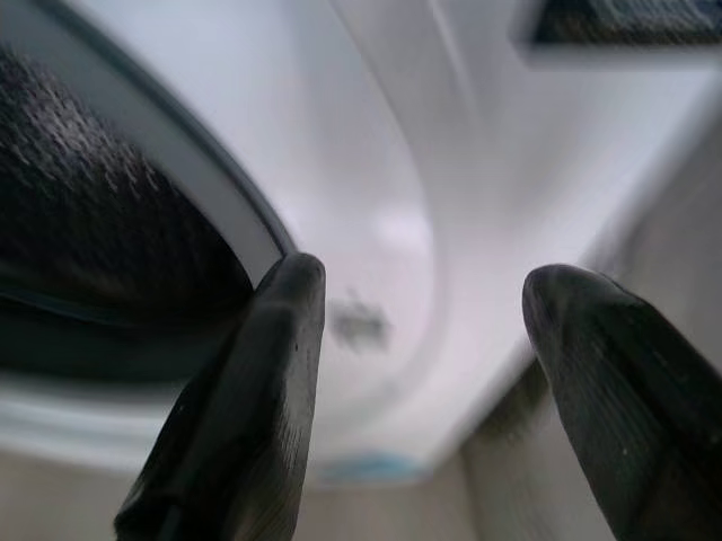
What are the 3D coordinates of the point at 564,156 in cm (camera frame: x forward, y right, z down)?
(12.3, 5.5, -2.9)

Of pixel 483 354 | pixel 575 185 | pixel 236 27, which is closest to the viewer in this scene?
pixel 236 27

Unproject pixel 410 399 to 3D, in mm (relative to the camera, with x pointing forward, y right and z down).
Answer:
(266, 29, 78)

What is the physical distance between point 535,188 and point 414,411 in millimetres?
186

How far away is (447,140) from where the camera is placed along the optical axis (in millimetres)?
122

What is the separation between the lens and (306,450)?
0.262 ft

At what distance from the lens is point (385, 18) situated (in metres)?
0.100

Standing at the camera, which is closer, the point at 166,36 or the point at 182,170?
the point at 166,36

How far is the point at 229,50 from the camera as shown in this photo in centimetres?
11.1

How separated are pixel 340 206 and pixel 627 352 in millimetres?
102

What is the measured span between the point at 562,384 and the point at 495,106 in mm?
67

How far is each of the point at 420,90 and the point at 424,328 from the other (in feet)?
0.374

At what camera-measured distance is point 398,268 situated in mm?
170

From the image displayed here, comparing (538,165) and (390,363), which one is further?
(390,363)

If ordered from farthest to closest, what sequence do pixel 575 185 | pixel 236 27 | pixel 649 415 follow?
1. pixel 575 185
2. pixel 236 27
3. pixel 649 415

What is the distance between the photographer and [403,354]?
22.1 centimetres

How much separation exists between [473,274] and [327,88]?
0.283 feet

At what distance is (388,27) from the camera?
10.1 centimetres

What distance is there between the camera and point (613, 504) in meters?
0.068

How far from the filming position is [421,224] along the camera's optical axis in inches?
5.89

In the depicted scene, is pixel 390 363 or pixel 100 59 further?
pixel 390 363

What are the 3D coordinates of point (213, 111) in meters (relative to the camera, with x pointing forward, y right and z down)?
(0.128, -0.041, -0.043)

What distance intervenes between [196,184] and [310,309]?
93mm
